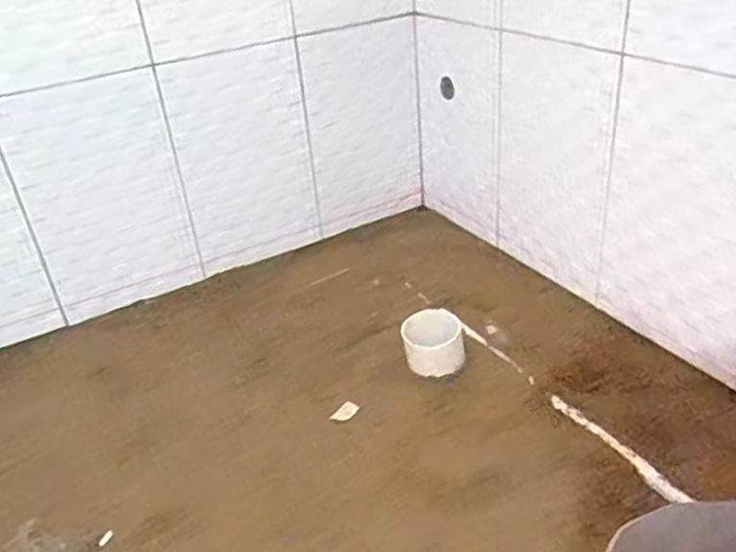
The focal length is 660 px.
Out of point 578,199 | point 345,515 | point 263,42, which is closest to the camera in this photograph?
point 345,515

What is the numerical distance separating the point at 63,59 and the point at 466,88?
69.3 cm

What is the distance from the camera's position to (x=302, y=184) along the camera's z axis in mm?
1321

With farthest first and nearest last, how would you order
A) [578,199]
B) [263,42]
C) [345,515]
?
1. [263,42]
2. [578,199]
3. [345,515]

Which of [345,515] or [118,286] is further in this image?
[118,286]

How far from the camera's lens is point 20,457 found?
0.927m

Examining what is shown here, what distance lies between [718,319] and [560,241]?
0.967 ft

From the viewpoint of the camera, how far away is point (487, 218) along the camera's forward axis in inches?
50.91

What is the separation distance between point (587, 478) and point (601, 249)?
0.369 metres

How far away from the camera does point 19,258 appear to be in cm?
111.0

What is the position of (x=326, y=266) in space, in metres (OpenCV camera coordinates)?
(-0.084, -0.018, 1.329)

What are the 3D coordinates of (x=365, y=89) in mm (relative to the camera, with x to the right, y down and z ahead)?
(-5, -373, 1326)

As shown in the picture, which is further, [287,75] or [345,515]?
[287,75]

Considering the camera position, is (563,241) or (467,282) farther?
(467,282)

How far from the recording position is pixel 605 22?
900 millimetres

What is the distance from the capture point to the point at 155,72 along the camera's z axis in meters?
1.117

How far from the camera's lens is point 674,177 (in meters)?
0.879

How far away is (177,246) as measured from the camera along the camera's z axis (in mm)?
1244

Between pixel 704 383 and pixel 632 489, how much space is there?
22.4 centimetres

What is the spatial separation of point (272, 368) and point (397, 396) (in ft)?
0.766

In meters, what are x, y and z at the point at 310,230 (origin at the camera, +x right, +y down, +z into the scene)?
(-0.117, -0.094, 1.363)

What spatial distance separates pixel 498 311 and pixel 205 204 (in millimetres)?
575

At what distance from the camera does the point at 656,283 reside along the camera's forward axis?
37.78 inches
